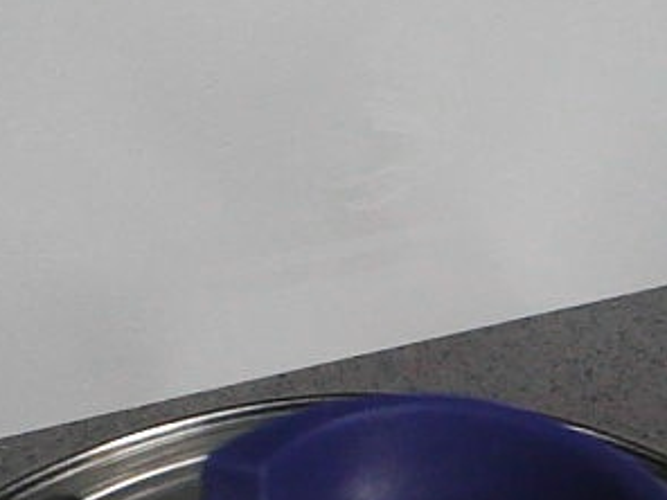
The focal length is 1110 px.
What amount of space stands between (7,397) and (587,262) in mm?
229

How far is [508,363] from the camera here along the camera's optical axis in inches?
16.93

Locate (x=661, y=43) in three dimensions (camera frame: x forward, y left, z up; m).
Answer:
(0.414, -0.124, 0.079)

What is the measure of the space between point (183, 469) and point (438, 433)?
68mm

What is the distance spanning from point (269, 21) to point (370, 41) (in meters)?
0.036

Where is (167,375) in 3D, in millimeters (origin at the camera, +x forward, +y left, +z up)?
(411, 59, -45)

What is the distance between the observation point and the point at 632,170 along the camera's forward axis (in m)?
0.438

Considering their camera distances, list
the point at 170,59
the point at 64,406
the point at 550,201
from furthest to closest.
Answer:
the point at 550,201 > the point at 64,406 > the point at 170,59

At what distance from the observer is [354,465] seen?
12.3cm

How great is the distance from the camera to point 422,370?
42.7cm

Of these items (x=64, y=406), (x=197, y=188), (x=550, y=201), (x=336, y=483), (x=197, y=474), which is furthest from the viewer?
(x=550, y=201)

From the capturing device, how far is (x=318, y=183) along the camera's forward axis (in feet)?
1.283

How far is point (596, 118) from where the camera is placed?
41.9 centimetres

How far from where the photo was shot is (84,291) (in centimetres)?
38.3

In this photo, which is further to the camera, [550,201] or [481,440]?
[550,201]

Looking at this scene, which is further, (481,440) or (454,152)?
(454,152)

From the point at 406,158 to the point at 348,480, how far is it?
284 millimetres

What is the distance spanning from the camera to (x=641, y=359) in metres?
0.434

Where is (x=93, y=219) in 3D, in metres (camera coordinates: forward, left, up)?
(0.370, 0.077, 0.010)

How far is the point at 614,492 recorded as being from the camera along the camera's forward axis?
0.386 feet

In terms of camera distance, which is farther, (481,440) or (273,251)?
(273,251)

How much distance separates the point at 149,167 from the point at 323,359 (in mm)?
109

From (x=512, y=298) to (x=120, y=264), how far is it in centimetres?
16.0
